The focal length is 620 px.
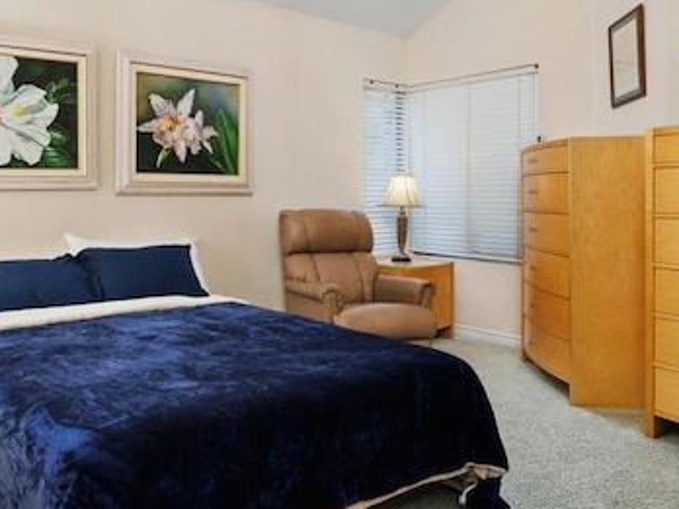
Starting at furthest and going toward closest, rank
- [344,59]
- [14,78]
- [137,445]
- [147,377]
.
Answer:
1. [344,59]
2. [14,78]
3. [147,377]
4. [137,445]

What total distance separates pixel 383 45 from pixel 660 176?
9.20ft

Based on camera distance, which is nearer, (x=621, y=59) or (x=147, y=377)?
(x=147, y=377)

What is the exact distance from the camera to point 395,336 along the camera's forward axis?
4.09 m

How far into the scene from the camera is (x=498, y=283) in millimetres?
5034

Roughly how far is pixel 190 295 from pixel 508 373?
2.17 metres

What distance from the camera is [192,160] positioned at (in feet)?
13.5

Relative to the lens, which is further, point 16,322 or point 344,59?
point 344,59

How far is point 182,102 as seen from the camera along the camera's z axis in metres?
4.03

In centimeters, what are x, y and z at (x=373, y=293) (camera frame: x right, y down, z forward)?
(23, 28, 467)

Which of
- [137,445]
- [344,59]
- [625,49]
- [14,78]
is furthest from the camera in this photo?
[344,59]

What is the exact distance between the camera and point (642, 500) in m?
2.62

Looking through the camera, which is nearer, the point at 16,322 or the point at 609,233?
the point at 16,322

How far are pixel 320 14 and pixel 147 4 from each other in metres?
1.47

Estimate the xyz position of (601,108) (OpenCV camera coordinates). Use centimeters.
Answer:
(174, -100, 440)

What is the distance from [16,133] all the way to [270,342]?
2.01 metres

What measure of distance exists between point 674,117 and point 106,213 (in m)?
3.33

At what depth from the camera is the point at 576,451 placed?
10.1ft

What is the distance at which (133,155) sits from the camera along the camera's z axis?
3.80m

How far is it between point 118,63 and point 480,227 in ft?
9.97

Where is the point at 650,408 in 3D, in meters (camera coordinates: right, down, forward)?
(1.48, 0.74, 3.28)

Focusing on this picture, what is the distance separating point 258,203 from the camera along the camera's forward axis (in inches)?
179

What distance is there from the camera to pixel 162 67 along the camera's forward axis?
391 cm
